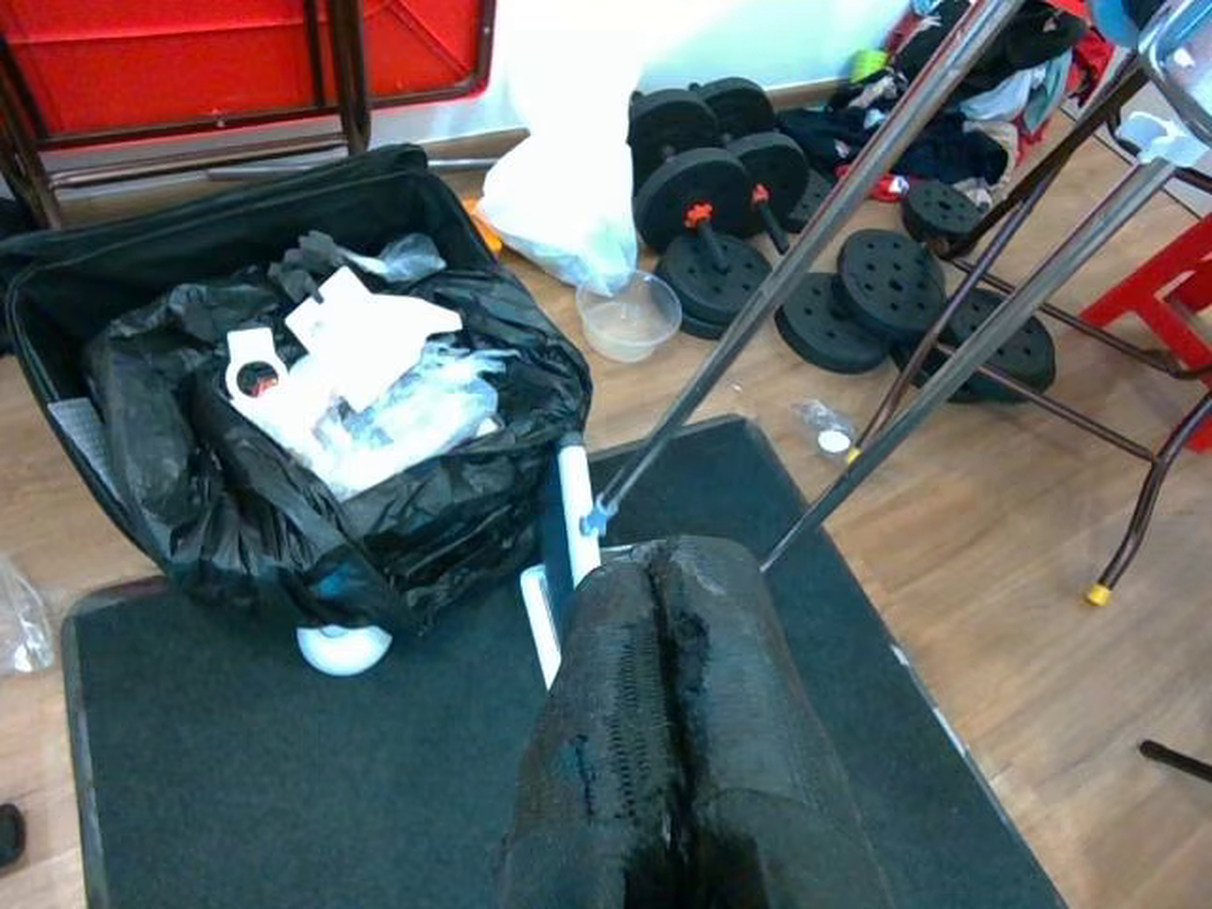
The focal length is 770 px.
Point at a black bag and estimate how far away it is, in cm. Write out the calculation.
Pixel: (237, 521)
Endpoints: (78, 467), (573, 346)
Span in the image = √((573 − 78)² + (467 − 346)²) = 510 px
Actual span ≈ 50.2 cm
Depth = focal length × actual span ÷ span in the image = 770 × 50.2 ÷ 510 = 75.8 cm
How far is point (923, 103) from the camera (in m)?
0.488
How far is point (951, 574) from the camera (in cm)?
113.5
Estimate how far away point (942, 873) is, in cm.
88.7
